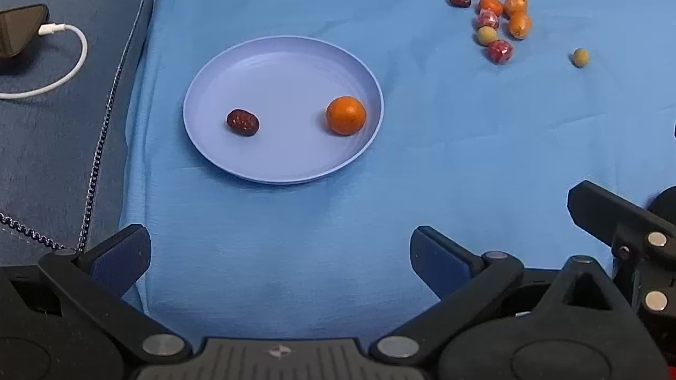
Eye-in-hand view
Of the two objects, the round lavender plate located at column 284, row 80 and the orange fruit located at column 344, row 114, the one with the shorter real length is the orange fruit.
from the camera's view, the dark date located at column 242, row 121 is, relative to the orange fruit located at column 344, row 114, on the left.
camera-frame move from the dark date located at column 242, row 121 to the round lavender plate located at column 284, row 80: 41 mm to the right, 46 mm up and 54 mm forward
